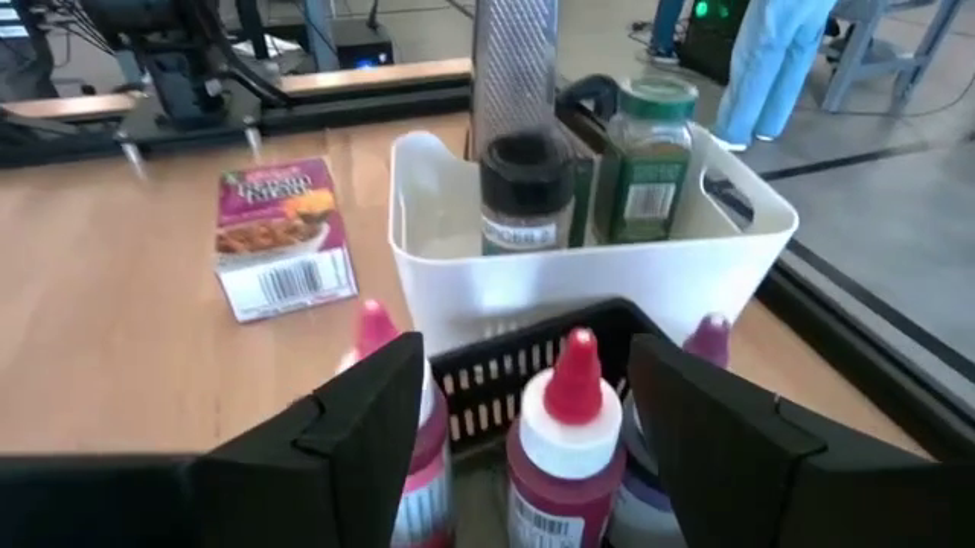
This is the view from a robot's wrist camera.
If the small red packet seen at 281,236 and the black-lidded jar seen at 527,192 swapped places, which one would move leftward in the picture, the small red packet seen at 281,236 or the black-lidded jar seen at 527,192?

the black-lidded jar

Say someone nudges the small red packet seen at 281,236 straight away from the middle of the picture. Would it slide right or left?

left

